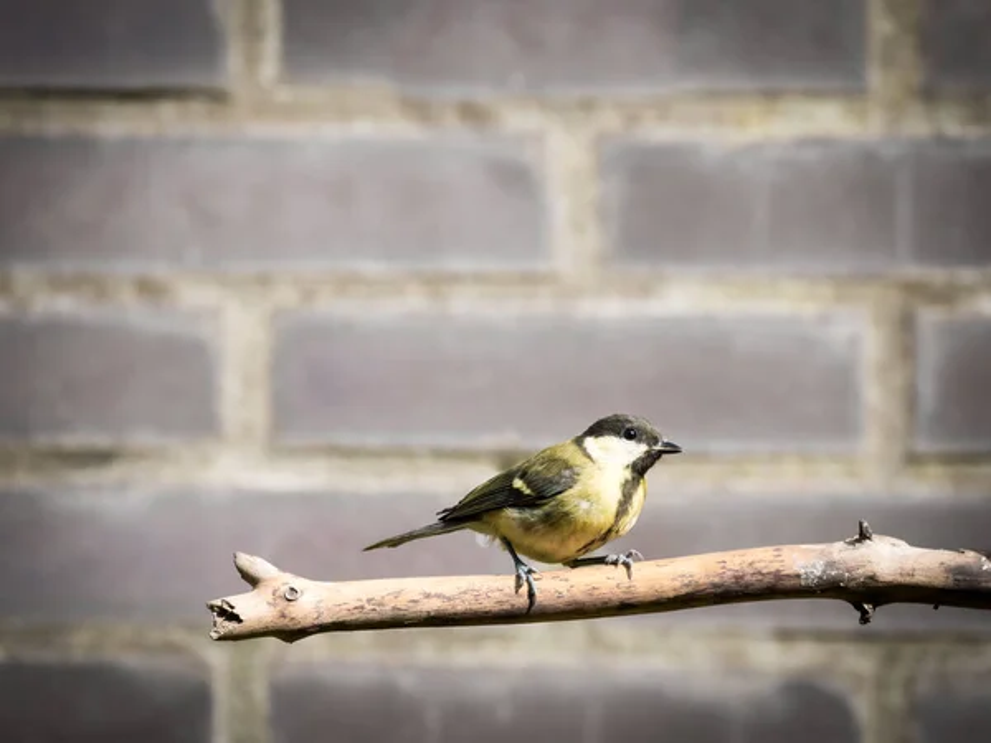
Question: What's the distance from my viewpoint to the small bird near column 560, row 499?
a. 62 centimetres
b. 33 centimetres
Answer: a. 62 centimetres

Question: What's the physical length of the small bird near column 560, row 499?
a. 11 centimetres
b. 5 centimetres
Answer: a. 11 centimetres

